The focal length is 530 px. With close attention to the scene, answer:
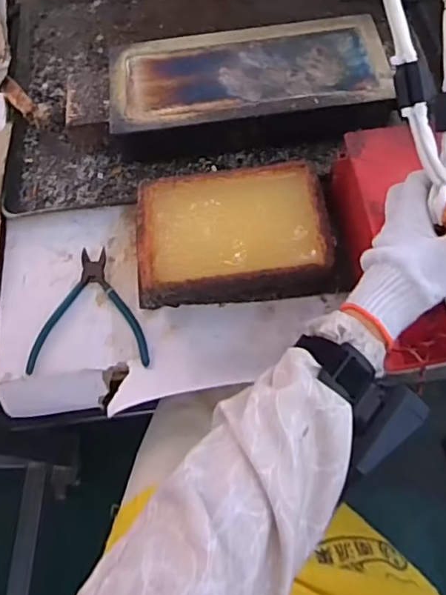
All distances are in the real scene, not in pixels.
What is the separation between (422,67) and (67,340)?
45.7 centimetres

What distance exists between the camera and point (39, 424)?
122.9 centimetres

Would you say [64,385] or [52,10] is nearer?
[64,385]

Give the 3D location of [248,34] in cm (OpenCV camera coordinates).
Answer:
(3.3, -34.1, 63.2)

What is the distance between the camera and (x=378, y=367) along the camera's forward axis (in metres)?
0.412

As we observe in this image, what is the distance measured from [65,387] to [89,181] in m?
0.247

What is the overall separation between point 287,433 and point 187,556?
0.088 meters

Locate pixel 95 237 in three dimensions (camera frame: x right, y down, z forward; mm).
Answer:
(-154, -79, 650)

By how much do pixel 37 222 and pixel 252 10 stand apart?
1.483 ft

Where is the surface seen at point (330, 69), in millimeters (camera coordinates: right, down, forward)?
(130, -278, 601)

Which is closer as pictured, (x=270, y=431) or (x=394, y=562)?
(x=270, y=431)

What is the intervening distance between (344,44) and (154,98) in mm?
247

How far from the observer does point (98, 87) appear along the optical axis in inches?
24.82

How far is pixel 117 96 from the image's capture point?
2.013ft

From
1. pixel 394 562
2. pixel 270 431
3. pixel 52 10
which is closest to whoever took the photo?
pixel 270 431

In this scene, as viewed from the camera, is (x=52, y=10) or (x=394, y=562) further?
(x=52, y=10)

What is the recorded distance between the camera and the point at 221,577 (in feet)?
1.010

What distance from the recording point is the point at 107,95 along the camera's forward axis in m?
0.628

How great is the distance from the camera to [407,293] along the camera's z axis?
1.325ft

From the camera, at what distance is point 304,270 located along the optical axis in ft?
1.807

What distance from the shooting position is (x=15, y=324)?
625 mm

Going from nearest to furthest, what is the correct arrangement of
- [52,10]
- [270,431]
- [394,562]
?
1. [270,431]
2. [394,562]
3. [52,10]

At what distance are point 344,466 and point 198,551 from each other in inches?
4.45
